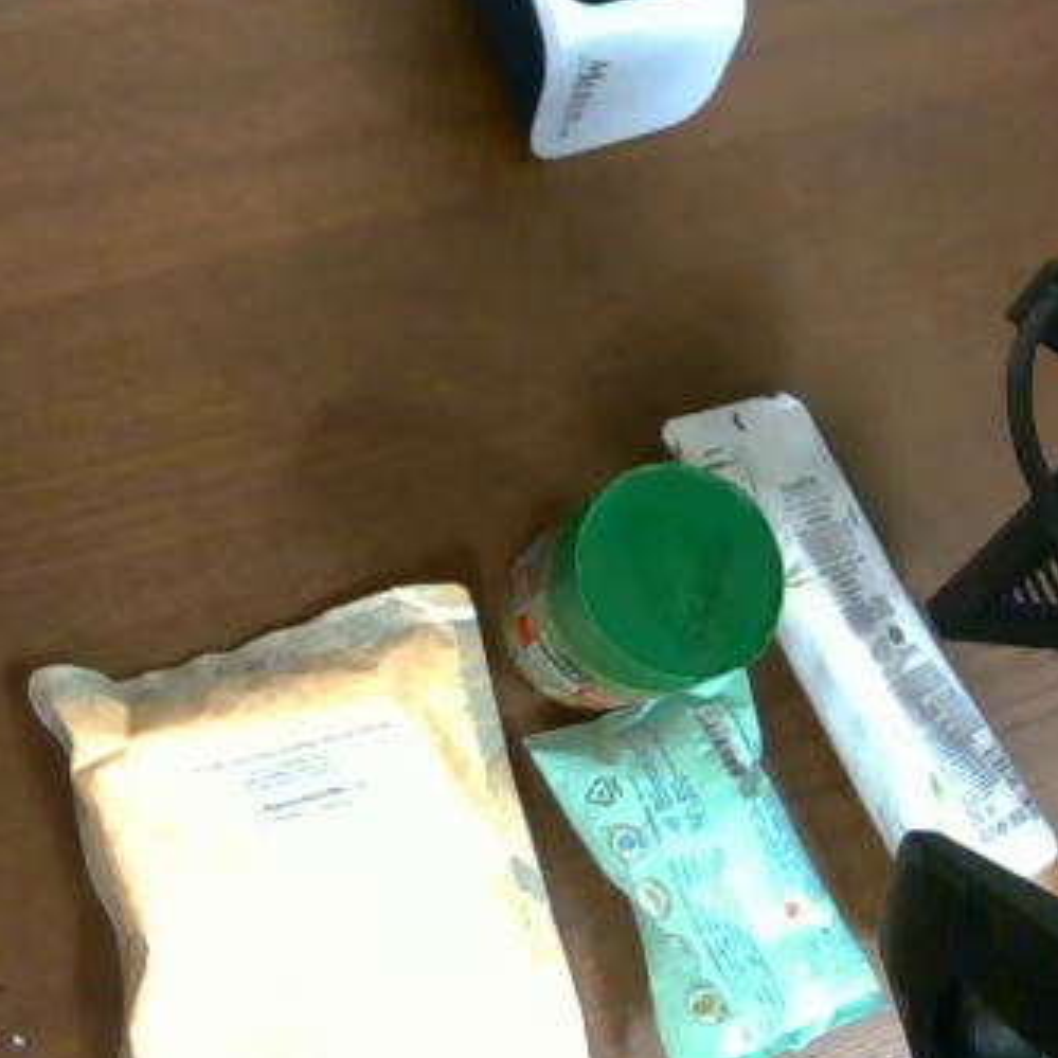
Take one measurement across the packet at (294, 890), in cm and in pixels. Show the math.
Physical size ≈ 13.3 cm
Edge pixels: (120, 931), (528, 837)
Size in pixels = √((528 - 120)² + (931 - 837)²) = 419 px
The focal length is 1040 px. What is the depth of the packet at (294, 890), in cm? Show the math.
Depth = focal length · physical size / size in pixels = 1040 · 13.3 / 419 = 33.0 cm
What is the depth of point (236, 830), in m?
0.320
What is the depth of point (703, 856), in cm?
32.7
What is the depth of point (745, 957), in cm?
32.2
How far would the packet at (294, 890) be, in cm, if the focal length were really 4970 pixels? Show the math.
Depth = focal length · physical size / size in pixels = 4970 · 13.3 / 419 = 157.8 cm
